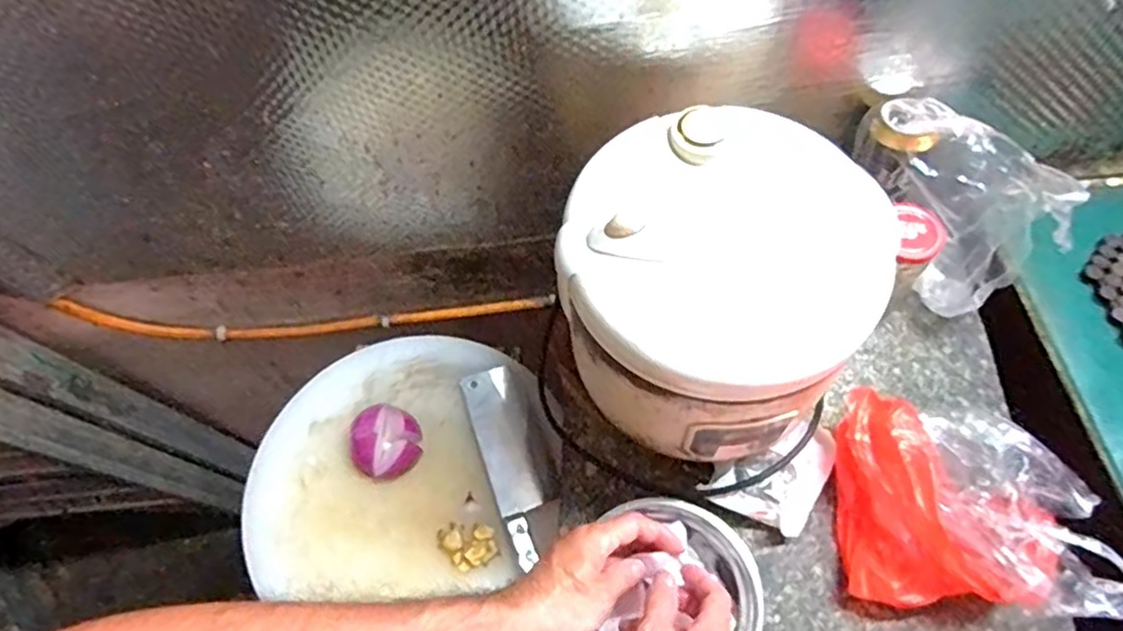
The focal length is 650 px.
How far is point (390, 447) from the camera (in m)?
0.703
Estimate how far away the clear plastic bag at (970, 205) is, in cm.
64.6
